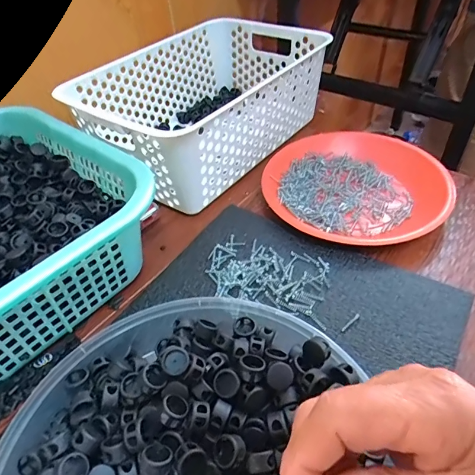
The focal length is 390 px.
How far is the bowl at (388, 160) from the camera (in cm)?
42.1
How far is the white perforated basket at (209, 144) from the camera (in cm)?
49.6
